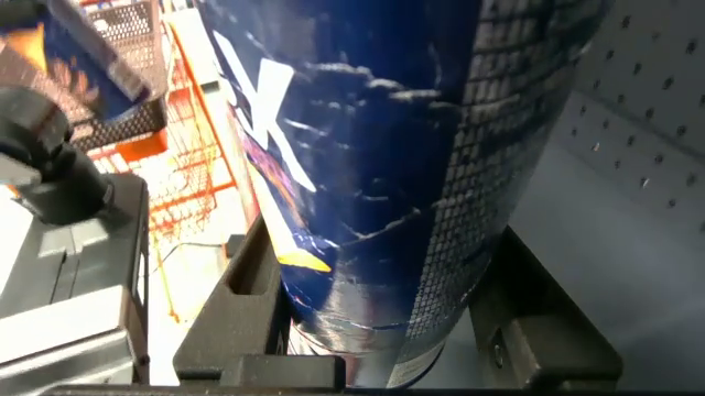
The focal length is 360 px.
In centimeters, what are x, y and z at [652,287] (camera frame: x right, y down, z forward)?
(22.5, 6.9, 26.5)

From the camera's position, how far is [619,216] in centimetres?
31.5

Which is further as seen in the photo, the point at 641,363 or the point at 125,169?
the point at 125,169

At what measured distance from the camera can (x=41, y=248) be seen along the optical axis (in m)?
0.434

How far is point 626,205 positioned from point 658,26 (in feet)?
0.479

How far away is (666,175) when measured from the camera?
0.287m

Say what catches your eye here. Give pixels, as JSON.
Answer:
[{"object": "orange wire cart", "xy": [204, 165]}]

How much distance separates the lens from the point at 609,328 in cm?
24.7

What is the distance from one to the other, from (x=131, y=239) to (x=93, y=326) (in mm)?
115

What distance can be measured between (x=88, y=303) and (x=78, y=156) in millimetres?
182

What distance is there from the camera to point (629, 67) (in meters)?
0.288

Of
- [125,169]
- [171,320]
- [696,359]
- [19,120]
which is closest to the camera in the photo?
[696,359]

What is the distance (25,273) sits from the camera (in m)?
0.412

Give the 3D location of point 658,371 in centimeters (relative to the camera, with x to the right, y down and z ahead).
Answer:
(19.7, 11.3, 22.8)

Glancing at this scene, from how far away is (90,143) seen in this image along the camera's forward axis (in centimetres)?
62.5

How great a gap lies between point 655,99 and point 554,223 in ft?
0.398

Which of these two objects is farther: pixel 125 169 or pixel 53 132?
pixel 125 169

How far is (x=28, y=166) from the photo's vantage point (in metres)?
0.387
